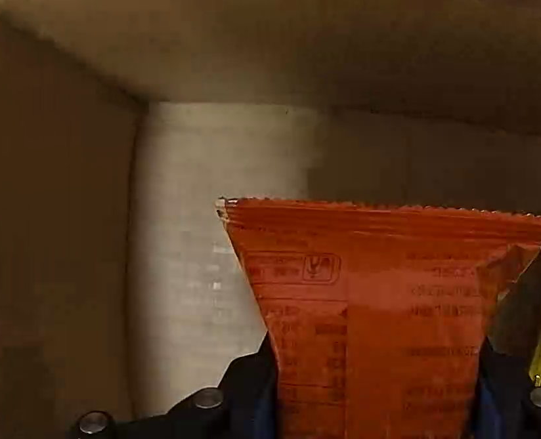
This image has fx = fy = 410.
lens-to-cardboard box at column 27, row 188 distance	0.105 m
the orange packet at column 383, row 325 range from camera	0.081 m
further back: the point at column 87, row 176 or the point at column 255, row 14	the point at column 87, row 176
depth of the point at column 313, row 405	0.086 m
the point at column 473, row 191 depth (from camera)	0.160 m
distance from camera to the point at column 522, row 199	0.158 m
